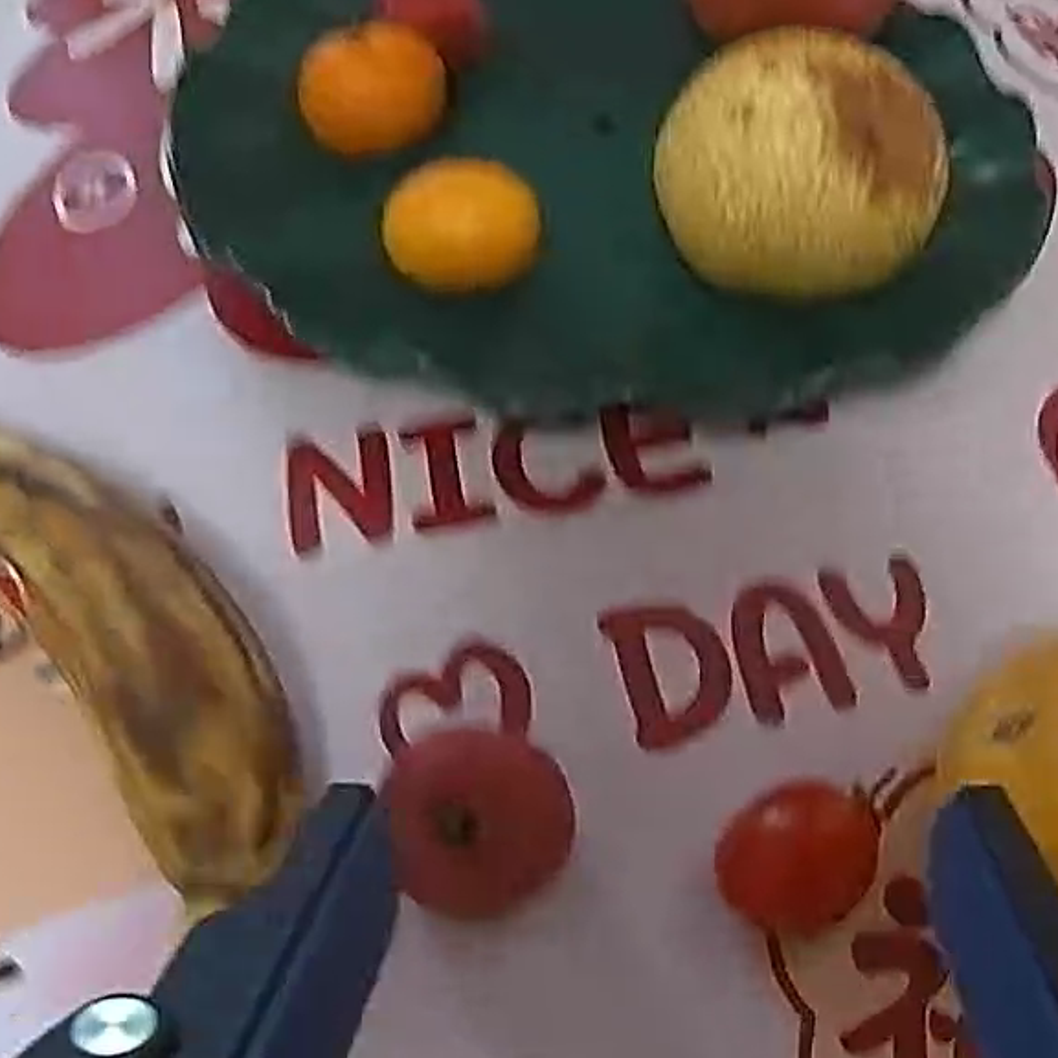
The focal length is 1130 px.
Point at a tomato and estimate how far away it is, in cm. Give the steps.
Location: (796, 856)
Edge pixels: (713, 858), (877, 858)
Size in the image = 877 − 713 = 164 px
Real size ≈ 2.8 cm
Depth = focal length × real size / size in the image = 1130 × 2.8 / 164 = 19.3 cm
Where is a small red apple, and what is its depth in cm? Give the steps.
Location: (478, 820)
Edge pixels: (465, 722), (500, 917)
Size in the image = √((500 − 465)² + (917 − 722)²) = 198 px
Real size ≈ 3.3 cm
Depth = focal length × real size / size in the image = 1130 × 3.3 / 198 = 18.8 cm
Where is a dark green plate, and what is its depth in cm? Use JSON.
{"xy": [585, 311], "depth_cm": 26.7}
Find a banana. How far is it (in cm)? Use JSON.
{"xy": [144, 623], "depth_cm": 18.0}
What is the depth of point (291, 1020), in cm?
8.0
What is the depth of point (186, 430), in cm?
24.4
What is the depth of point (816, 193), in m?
0.237
